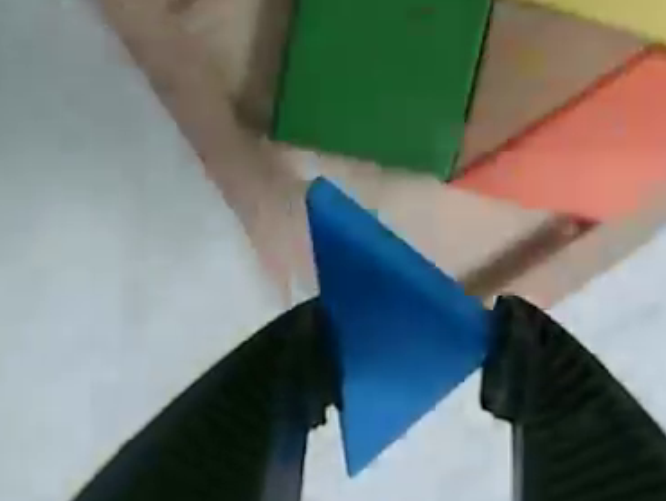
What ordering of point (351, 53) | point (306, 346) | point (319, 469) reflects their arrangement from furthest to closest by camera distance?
1. point (319, 469)
2. point (351, 53)
3. point (306, 346)

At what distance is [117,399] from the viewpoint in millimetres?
169

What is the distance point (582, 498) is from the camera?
0.284ft

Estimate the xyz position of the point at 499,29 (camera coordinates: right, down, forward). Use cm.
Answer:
(3.0, -4.0, 14.4)

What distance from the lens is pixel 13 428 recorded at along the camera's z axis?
0.169 metres

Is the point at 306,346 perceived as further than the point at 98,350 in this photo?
No

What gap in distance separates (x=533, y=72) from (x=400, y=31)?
0.086 ft

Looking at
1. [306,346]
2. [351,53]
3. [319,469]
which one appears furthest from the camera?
[319,469]

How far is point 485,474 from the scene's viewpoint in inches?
7.23

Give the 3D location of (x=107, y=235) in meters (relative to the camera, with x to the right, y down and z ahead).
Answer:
(-0.042, -0.003, 0.160)

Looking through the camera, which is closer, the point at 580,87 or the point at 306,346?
the point at 306,346

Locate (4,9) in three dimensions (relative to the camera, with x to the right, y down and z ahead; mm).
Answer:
(-57, -42, 147)

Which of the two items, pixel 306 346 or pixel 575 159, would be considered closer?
pixel 306 346

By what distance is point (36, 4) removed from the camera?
147 mm

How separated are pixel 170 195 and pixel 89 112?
0.021 m

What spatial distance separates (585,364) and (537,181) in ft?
0.175

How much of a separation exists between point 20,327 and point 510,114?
0.101m

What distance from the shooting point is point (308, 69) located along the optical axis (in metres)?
0.143

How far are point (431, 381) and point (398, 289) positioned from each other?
0.017 meters

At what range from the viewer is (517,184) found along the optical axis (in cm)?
15.3

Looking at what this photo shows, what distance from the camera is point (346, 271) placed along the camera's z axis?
0.112 meters

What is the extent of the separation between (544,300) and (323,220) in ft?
0.233

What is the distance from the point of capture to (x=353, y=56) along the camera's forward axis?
0.143 m
